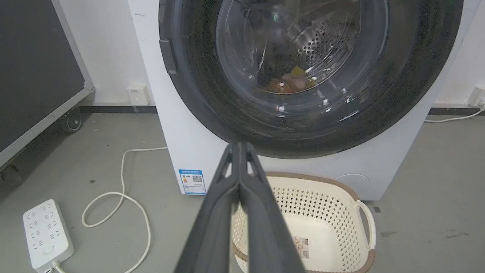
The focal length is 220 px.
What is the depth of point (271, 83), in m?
0.479
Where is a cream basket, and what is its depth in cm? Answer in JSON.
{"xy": [321, 206], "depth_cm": 59.9}
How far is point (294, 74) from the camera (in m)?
0.464
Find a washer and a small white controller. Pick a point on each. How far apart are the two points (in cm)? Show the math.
Washer: pixel (298, 66), depth ≈ 45.5 cm
Small white controller: pixel (50, 246), depth ≈ 56.6 cm
Offset across the image ≈ 78.2 cm
Depth offset = 56.6 - 45.5 = 11.1 cm
Distance = sqrt(offset across the image^2 + depth offset^2) = sqrt(78.2^2 + 11.1^2) = 79.0 cm
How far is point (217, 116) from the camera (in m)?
0.463
